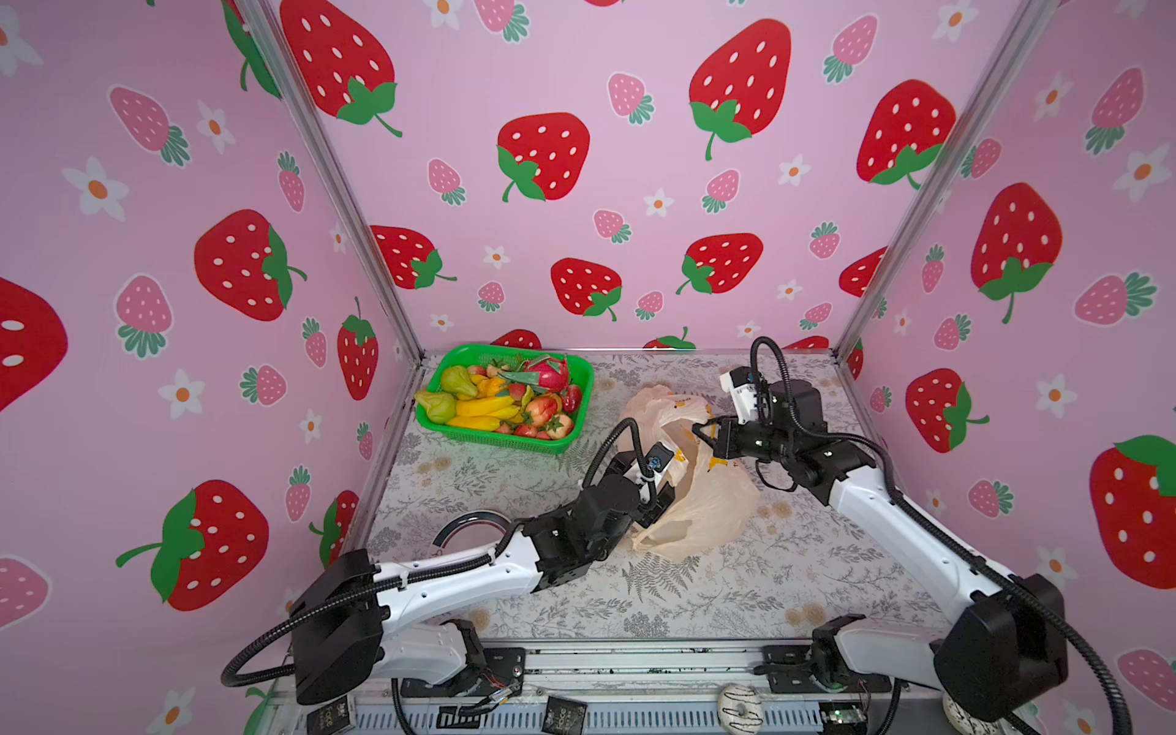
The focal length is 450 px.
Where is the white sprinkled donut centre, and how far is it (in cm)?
(739, 705), 70.6 cm
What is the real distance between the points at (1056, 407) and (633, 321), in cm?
83.3
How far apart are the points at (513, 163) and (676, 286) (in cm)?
47.1
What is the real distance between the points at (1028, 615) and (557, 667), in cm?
65.2
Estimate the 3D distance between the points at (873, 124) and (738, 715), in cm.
105.6
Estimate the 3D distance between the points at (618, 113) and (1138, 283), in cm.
79.7
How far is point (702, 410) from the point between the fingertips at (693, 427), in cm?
5.0
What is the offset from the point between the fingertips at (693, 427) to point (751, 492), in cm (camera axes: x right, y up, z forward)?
11.3, -12.2, 2.9
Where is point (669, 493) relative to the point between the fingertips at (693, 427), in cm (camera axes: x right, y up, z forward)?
-6.2, -9.0, -12.9
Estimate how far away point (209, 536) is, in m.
0.62
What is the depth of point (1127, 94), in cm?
58.2
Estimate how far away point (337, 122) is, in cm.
82.6
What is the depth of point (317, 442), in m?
0.85
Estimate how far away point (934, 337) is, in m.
0.92
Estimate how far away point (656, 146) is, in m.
0.87
